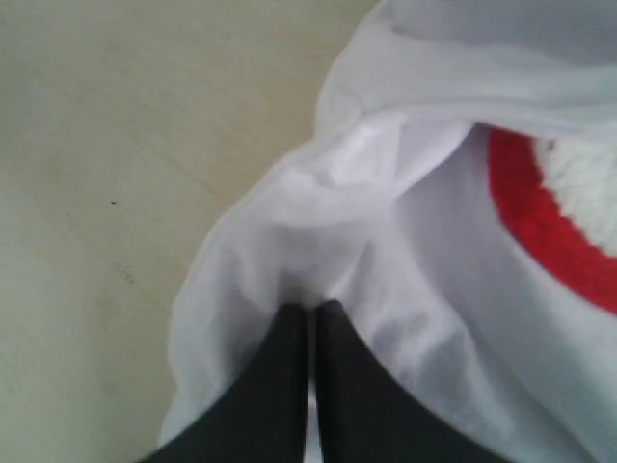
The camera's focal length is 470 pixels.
Input: checking depth order, the spot at (433, 396) or the spot at (115, 89) nearer the camera?
Output: spot at (433, 396)
Input: checking depth order, the spot at (62, 91) or the spot at (355, 368) nearer the camera?
Output: spot at (355, 368)
Input: checking depth order, the spot at (84, 354) or the spot at (517, 408) nearer the camera?
Output: spot at (517, 408)
Input: What's the distance from my viewpoint to the spot at (117, 206), in centimeters? Number only.
Output: 15.0
Input: What distance is there between the spot at (433, 396) and the spot at (517, 408), in centimeters? Number only.
Output: 1.8
